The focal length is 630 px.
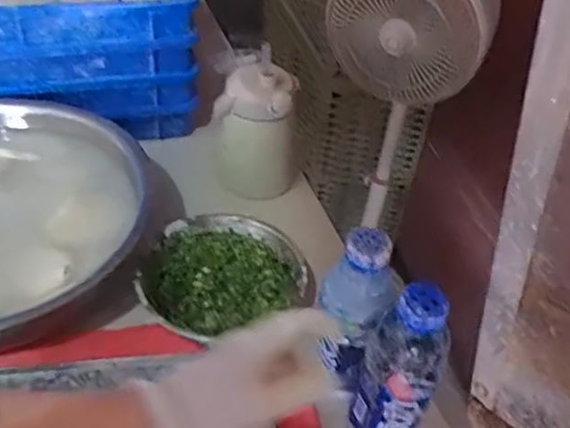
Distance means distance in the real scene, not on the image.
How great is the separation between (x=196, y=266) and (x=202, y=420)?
32.4 cm

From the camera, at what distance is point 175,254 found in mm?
746

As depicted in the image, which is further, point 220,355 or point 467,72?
point 467,72

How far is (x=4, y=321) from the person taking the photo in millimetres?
586

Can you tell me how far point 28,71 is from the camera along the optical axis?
842mm

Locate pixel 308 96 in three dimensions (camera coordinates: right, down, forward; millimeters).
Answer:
(56, -278, 1494)

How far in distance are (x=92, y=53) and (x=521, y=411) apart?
2.216ft

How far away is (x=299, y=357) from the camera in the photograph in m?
0.452

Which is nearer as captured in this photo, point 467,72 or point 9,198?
point 9,198

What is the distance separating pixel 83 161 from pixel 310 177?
83.5 centimetres

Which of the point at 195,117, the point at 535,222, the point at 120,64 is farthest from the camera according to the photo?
the point at 195,117

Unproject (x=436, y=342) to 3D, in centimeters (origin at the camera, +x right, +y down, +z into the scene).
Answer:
(12.5, 10.6, 51.8)

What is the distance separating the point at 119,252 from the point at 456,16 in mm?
599

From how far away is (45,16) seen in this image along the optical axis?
30.96 inches

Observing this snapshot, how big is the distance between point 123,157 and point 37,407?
44.9cm

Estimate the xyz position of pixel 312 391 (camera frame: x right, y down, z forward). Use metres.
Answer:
(0.019, 0.124, 0.439)

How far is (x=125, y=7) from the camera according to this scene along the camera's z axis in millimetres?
806

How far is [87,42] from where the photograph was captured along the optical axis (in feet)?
2.721

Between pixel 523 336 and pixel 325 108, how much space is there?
100.1 centimetres

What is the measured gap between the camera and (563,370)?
46.7cm

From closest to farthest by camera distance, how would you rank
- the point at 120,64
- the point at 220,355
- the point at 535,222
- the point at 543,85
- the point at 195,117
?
the point at 543,85
the point at 535,222
the point at 220,355
the point at 120,64
the point at 195,117

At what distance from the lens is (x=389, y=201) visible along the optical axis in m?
1.731
